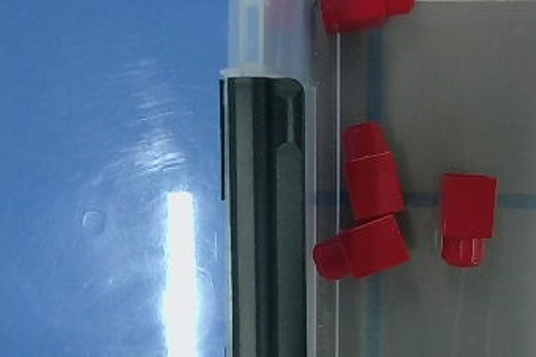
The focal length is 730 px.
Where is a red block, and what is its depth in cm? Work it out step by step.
Location: (468, 198)
Endpoints: (464, 266), (470, 176)
Size in pixels = √((470 - 464)² + (266 - 176)²) = 90 px
Actual size ≈ 5.6 cm
Distance from the camera = focal length · actual size / size in pixels = 730 · 5.6 / 90 = 45.4 cm
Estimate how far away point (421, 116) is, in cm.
47.9
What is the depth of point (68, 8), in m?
0.486
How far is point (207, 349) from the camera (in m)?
0.498
